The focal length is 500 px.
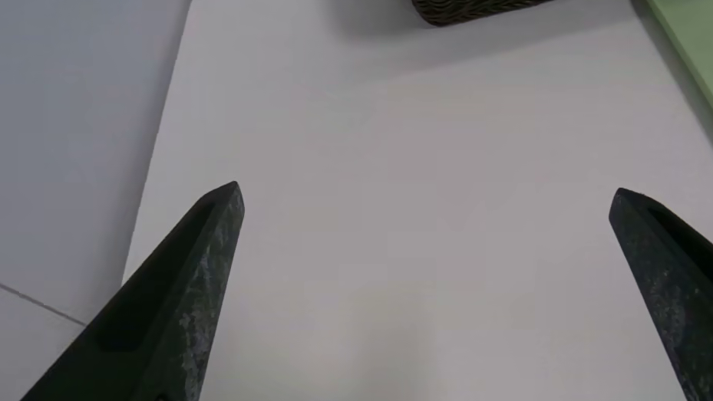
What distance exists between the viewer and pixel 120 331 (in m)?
0.08

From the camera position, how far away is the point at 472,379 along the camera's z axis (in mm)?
260

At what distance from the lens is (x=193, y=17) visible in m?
0.54

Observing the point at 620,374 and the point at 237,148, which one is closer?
the point at 620,374

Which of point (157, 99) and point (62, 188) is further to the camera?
point (157, 99)

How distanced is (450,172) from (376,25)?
0.18 meters

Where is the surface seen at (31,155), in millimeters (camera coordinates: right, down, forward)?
(-208, -29, 330)

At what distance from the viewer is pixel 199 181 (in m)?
0.40

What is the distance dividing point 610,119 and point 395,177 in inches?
6.02

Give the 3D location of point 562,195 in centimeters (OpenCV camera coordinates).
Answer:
(13.1, -0.3, 30.7)

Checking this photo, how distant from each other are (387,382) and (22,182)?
256 mm

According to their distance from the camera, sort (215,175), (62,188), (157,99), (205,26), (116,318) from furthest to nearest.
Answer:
(205,26) → (157,99) → (215,175) → (62,188) → (116,318)

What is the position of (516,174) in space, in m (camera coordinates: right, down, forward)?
(0.107, -0.017, 0.324)

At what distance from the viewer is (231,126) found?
0.42 meters

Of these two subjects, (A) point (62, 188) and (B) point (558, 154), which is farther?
(A) point (62, 188)

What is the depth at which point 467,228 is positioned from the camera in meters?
0.31

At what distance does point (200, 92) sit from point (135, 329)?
1.363 feet

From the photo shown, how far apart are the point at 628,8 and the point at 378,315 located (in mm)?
313

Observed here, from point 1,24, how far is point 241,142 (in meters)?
0.17

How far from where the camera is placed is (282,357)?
0.30 metres

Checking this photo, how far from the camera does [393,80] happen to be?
40.7 cm

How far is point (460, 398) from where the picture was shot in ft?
0.84

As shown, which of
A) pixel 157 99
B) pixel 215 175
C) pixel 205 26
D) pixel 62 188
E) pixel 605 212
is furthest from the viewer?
pixel 205 26
